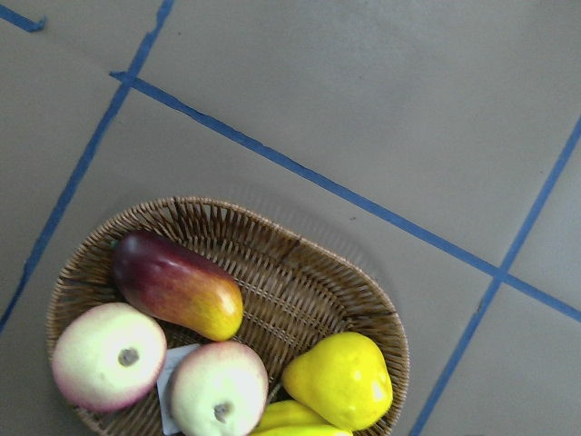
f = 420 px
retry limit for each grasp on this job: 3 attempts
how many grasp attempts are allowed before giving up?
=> the limit is 3 attempts per grasp.
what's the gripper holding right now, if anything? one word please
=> nothing
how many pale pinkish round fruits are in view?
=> there are two of them.
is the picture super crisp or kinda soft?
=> it's a bit soft and grainy.
What's the 3D distance the basket at column 300, row 282 to the surface at column 138, row 143? A rough figure will do.
=> A straight line from the basket at column 300, row 282 to the surface at column 138, row 143 would be 0.19 m long.
